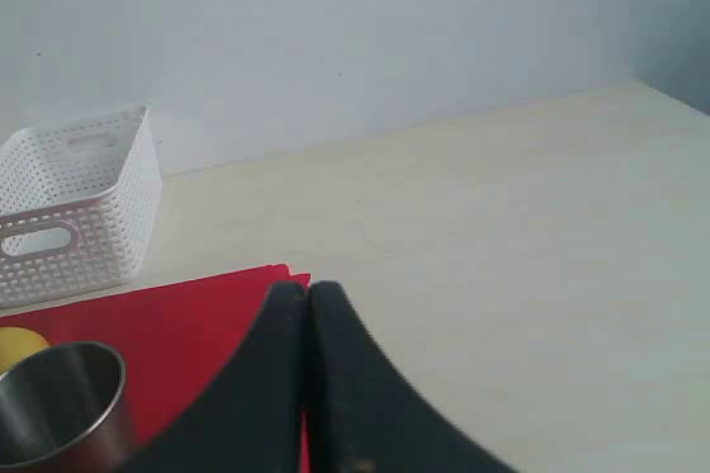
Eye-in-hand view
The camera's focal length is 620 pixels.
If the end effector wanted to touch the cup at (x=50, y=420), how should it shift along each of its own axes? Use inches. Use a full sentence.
In gripper coordinates, the offset from the fingertips to the cup at (x=50, y=420) is 5.3 inches to the left, 6.9 inches down and 6.5 inches forward.
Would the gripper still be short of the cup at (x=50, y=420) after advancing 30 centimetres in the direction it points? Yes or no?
No
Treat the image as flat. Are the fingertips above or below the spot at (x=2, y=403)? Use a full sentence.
In the image, the fingertips are above the spot at (x=2, y=403).
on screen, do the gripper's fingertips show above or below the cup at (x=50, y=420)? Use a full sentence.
In the photo, the gripper's fingertips are above the cup at (x=50, y=420).
